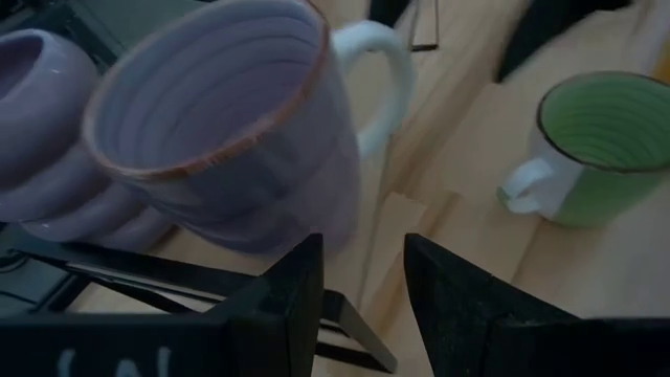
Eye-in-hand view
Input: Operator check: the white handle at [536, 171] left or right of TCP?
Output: right
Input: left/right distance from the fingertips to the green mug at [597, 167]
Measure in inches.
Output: right 5.8
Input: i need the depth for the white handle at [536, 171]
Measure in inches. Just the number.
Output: 9.1
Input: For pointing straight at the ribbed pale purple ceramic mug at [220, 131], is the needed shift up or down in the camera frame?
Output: up
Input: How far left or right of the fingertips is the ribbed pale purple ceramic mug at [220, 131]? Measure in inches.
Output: left 2.6
